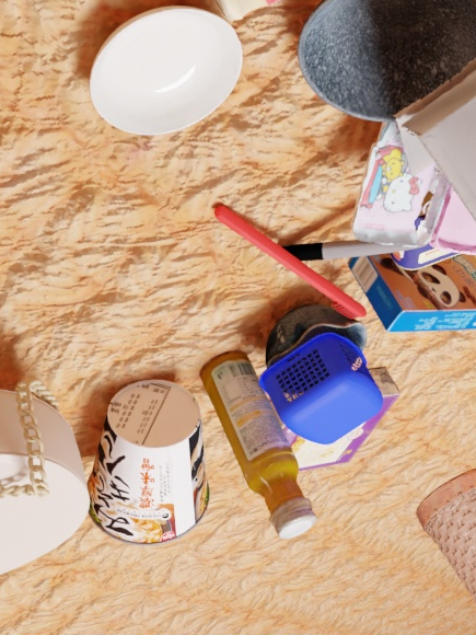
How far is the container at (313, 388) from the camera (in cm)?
96.4
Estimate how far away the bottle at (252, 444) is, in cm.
96.3
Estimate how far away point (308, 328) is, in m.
0.965
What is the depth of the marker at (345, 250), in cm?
88.7
